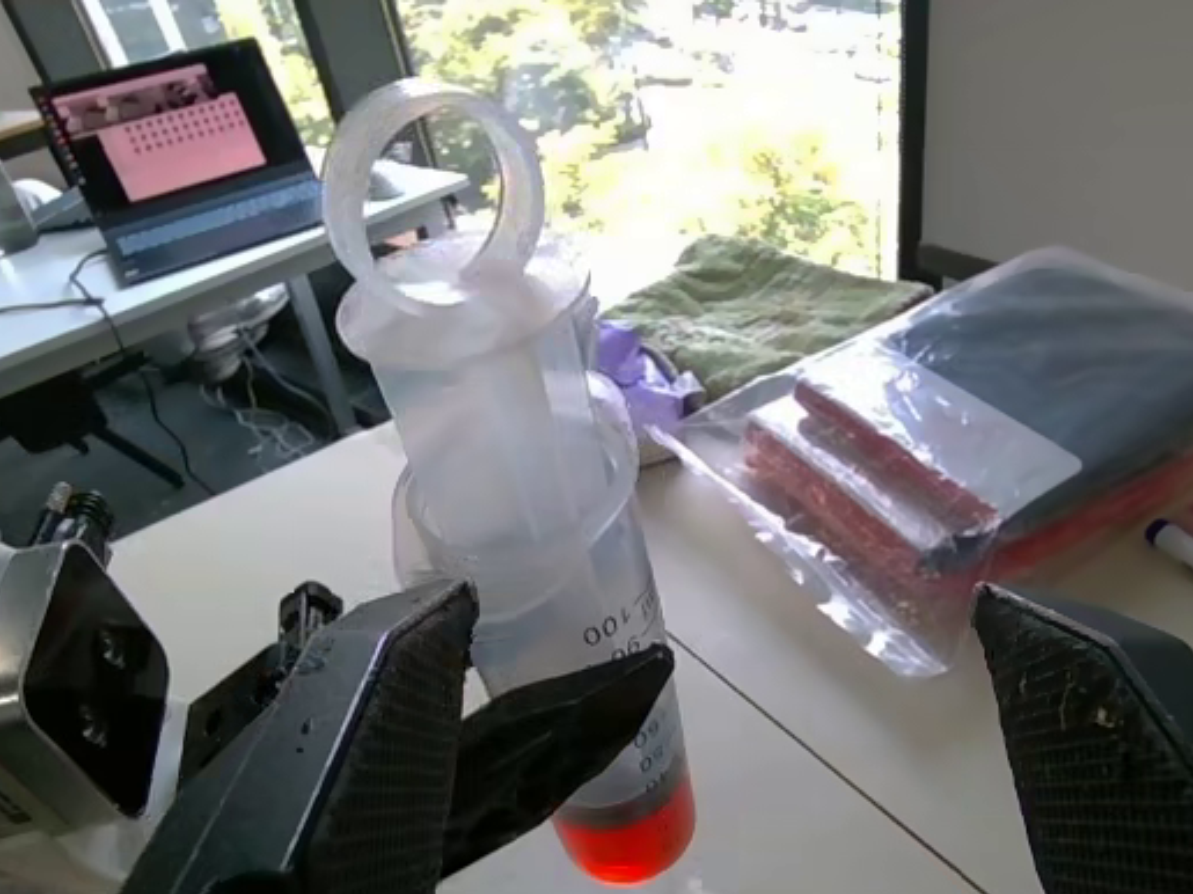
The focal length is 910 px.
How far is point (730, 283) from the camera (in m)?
0.71
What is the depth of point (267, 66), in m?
1.33
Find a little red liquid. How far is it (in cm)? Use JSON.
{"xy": [631, 851], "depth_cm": 20.2}
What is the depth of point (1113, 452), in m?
0.41
